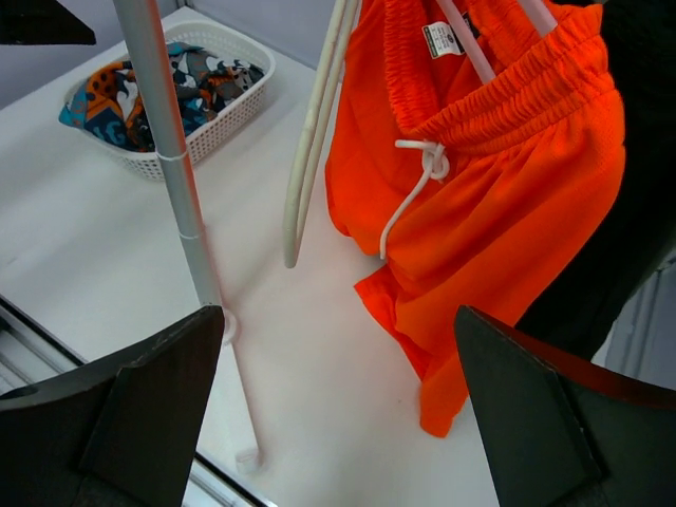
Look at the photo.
**Give me the depth of point 340,172.**
58.1 centimetres

**Tell me how far it is between the orange shorts @ 507,201 and point 331,325.**
38.3 centimetres

**Depth reading at the orange shorts @ 507,201?**
27.4 centimetres

**Depth reading at point 119,463?**
8.0 centimetres

**Does point 378,464 or point 543,358 sit farther from the camera?**
point 378,464

